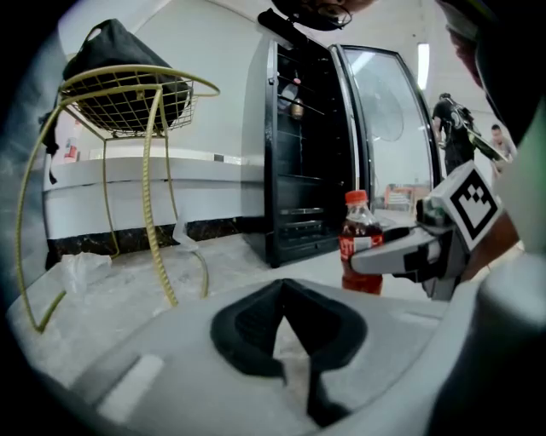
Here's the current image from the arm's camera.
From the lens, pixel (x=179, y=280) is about 26.7cm away.
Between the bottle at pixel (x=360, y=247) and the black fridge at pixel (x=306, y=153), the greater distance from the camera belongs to the black fridge.
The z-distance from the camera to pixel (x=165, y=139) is 32.4cm.
